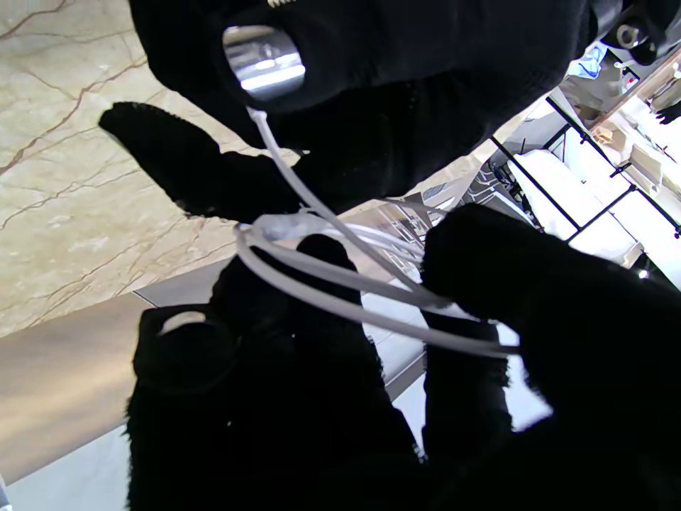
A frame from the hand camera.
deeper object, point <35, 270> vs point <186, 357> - Point <35, 270>.
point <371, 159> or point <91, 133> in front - Point <371, 159>.
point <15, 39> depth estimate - 20.1 cm.
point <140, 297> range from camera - 49.6 cm.
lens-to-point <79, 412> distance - 41.8 cm.
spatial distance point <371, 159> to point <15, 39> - 20.7 cm.
